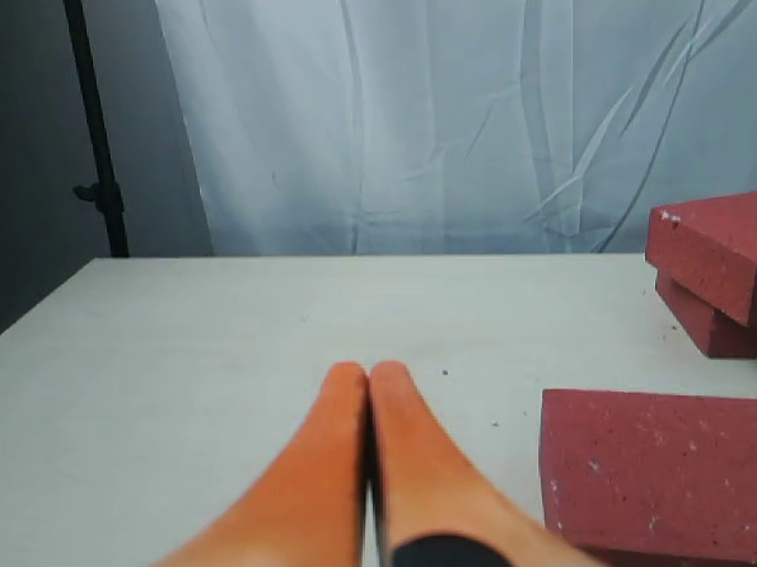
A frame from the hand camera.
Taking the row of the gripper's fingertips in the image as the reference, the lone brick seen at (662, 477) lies below it.
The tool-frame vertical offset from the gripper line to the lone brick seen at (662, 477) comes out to 15.0 cm down.
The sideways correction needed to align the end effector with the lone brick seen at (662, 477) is 15.0 cm to the right.
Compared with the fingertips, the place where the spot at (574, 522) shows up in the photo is lower.
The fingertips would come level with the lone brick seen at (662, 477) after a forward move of 15.7 cm.
